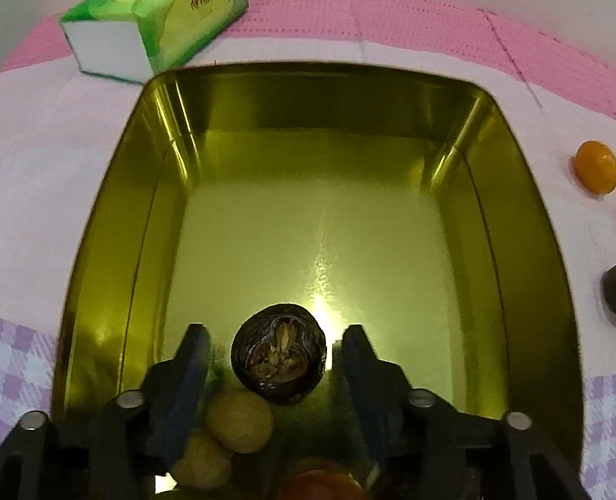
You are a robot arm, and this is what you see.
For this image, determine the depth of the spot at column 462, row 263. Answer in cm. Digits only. 15.8
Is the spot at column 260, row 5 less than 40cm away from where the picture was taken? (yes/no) yes
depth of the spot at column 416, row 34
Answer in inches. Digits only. 9.9
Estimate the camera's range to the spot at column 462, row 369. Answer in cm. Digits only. 13.6
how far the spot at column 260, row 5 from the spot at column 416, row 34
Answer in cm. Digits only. 14.8
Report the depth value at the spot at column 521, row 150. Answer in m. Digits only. 0.129
